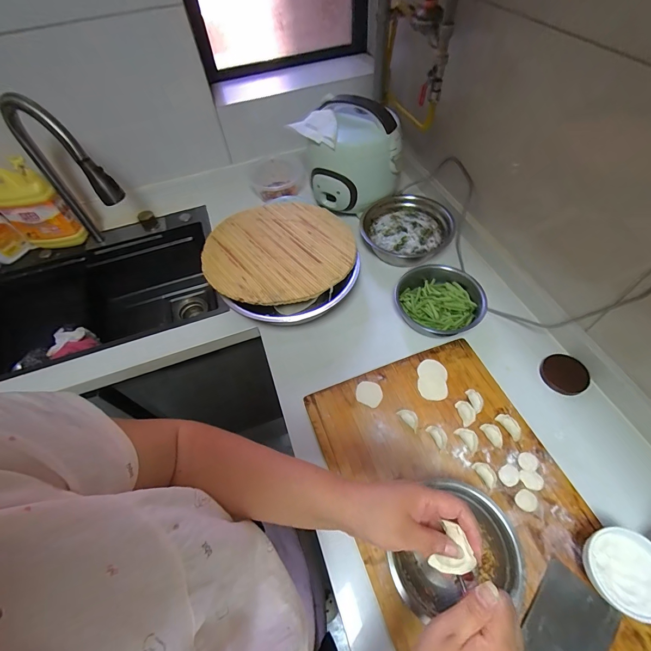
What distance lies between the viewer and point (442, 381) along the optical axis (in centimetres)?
63.3

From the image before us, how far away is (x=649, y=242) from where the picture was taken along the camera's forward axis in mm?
710

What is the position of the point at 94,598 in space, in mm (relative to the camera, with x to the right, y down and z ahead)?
(-135, 160, 192)

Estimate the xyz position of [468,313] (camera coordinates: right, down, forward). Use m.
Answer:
(0.306, -0.026, 0.702)

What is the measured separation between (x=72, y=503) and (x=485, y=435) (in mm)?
577

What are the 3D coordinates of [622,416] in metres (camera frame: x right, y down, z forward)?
(0.536, 0.163, 0.592)

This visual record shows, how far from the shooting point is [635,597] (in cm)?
41.9

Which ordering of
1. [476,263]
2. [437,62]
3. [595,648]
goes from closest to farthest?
1. [595,648]
2. [437,62]
3. [476,263]

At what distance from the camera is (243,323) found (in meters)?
0.752

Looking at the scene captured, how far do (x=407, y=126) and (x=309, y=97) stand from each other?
1.089 feet

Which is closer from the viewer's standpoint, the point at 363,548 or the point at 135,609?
the point at 135,609

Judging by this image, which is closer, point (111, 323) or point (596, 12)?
point (596, 12)

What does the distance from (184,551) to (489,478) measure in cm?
47.1

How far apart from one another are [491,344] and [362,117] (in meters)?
0.636

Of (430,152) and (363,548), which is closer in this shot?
(363,548)

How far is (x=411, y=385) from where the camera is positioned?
0.636 m

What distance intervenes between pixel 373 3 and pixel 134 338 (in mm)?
1063

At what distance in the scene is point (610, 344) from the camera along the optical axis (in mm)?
780

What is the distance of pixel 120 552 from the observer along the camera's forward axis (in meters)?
0.207

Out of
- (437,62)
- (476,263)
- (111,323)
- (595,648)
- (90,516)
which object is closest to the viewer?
(90,516)

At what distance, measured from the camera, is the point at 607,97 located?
0.897m

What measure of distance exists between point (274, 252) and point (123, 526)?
0.608 m

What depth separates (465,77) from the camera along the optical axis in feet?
2.760
